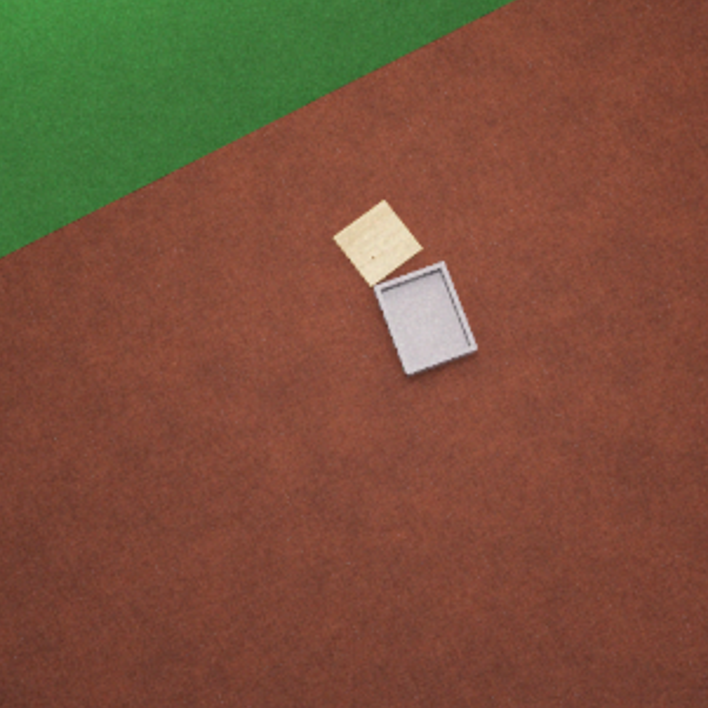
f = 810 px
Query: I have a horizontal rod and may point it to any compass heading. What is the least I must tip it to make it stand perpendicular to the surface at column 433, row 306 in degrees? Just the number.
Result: 90
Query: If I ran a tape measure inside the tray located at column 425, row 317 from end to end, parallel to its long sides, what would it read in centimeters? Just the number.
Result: 11.0
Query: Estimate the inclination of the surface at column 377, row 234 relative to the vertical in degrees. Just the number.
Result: 90
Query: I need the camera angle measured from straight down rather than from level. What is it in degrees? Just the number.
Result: 11
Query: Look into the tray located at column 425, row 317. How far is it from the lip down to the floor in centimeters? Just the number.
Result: 2.1
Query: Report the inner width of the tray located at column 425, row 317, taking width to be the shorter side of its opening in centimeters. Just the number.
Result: 8.4
